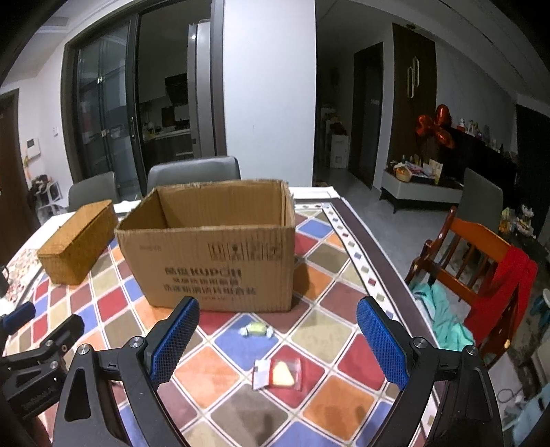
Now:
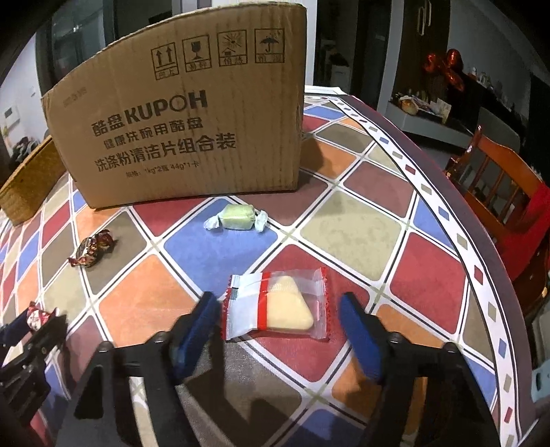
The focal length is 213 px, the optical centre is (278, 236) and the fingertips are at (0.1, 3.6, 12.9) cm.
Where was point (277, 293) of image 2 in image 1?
[277, 369]
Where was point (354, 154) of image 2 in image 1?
[331, 276]
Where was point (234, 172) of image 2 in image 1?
[254, 304]
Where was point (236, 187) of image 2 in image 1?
[255, 309]
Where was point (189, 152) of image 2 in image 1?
[229, 294]
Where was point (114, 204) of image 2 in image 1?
[171, 307]
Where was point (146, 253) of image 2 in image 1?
[203, 345]
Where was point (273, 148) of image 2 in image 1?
[276, 294]
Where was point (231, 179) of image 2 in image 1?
[252, 306]
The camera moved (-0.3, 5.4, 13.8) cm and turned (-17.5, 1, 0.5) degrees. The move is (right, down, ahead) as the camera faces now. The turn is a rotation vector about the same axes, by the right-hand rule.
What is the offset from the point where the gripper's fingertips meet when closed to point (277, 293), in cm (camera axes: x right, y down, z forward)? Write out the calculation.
In image 1: (277, 369)
Lens distortion: too large to triangulate
Depth by eye ≈ 11.2 cm
Right of the camera = (x - centre x) × depth / focal length = (277 - 278) × 11.2 / 213 = -0.1 cm
Down from the camera = (y - centre y) × depth / focal length = (293 - 236) × 11.2 / 213 = 3.0 cm
From the fingertips = (right, down, depth) - fingertips = (-0.1, 3.0, 11.2) - (0.1, 3.6, 12.9) = (-0.2, -0.6, -1.7) cm
Between the fingers? maybe
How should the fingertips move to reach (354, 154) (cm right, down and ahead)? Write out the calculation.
In image 1: (331, 276)
Lens distortion: too large to triangulate
Depth by eye ≈ 22.5 cm
Right of the camera ≈ 8.9 cm
Down from the camera ≈ -9.6 cm
From the fingertips = (right, down, depth) - fingertips = (8.9, -9.6, 22.5) - (0.1, 3.6, 12.9) = (8.8, -13.2, 9.6) cm
Between the fingers? no
